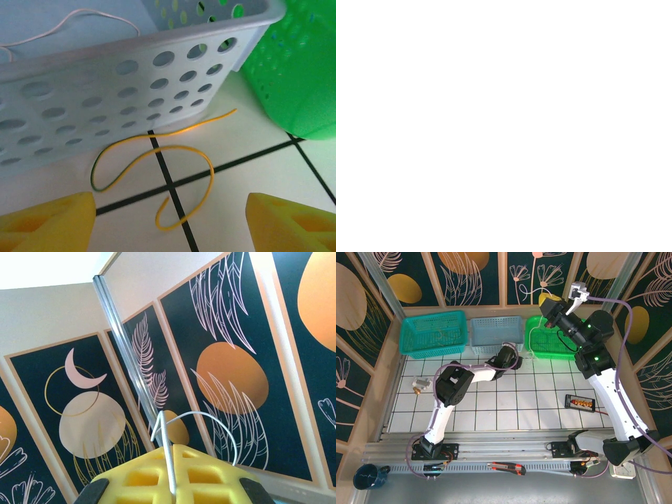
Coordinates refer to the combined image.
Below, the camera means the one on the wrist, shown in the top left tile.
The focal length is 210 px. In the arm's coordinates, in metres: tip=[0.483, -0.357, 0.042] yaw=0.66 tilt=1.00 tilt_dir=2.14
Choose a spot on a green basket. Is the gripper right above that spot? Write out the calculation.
Green basket: at (294, 68)
Spot straight below the gripper: (161, 212)
Error right in the image ≈ 0.066 m
Error up in the image ≈ 0.068 m
Image right, in the arm's axes = (cos(yaw), sin(yaw)) = (cos(0.66), sin(0.66)) = (0.790, 0.613)
Image up, in the arm's axes = (-sin(yaw), cos(yaw)) = (-0.613, 0.790)
Move = error right × image right + error up × image up = 0.066 × (0.790, 0.613) + 0.068 × (-0.613, 0.790) = (0.010, 0.094) m
Goal = tip + move = (0.483, -0.357) + (0.010, 0.094) = (0.493, -0.263) m
Length of the move = √(0.010² + 0.094²) = 0.095 m
Lined up (within 0.02 m)? 0.095 ≥ 0.02, so no
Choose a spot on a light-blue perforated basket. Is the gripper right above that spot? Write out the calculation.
Light-blue perforated basket: at (131, 79)
Spot straight below the gripper: (161, 212)
Error right in the image ≈ -0.021 m
Error up in the image ≈ 0.039 m
Image right, in the arm's axes = (cos(yaw), sin(yaw)) = (cos(0.66), sin(0.66)) = (0.790, 0.613)
Image up, in the arm's axes = (-sin(yaw), cos(yaw)) = (-0.613, 0.790)
Move = error right × image right + error up × image up = -0.021 × (0.790, 0.613) + 0.039 × (-0.613, 0.790) = (-0.040, 0.018) m
Goal = tip + move = (0.483, -0.357) + (-0.040, 0.018) = (0.443, -0.339) m
Length of the move = √((-0.040)² + 0.018²) = 0.044 m
Lined up (within 0.02 m)? 0.044 ≥ 0.02, so no
